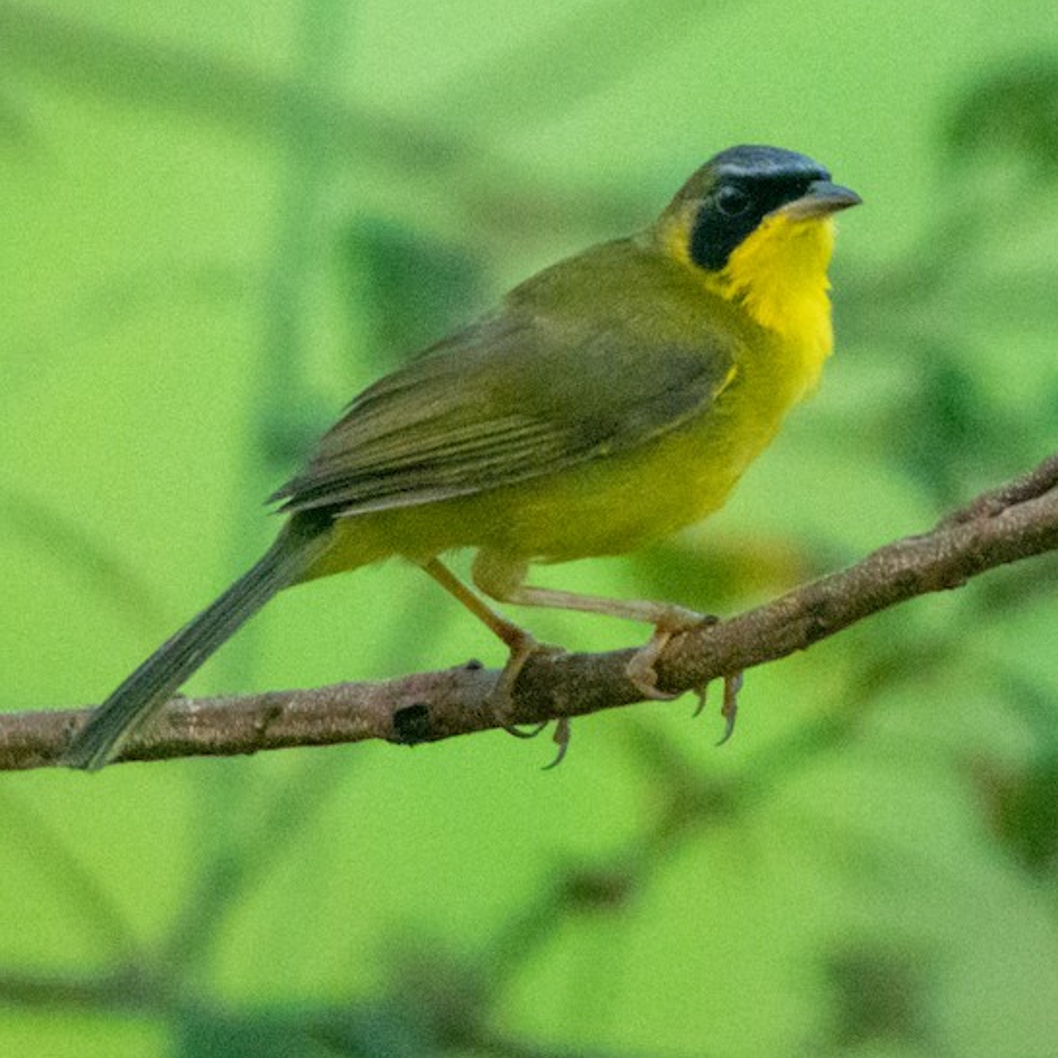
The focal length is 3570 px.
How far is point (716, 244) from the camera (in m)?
0.496
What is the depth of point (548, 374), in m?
0.462
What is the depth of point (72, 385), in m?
0.637
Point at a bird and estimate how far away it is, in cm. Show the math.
Position in the image: (559, 430)
Edges: (72, 764), (859, 200)
Span in pixels = sqrt((859 - 72)^2 + (764 - 200)^2) = 968 px
True span ≈ 12.5 cm
Distance from the camera = focal length * true span / span in pixels = 3570 * 12.5 / 968 = 46.1 cm
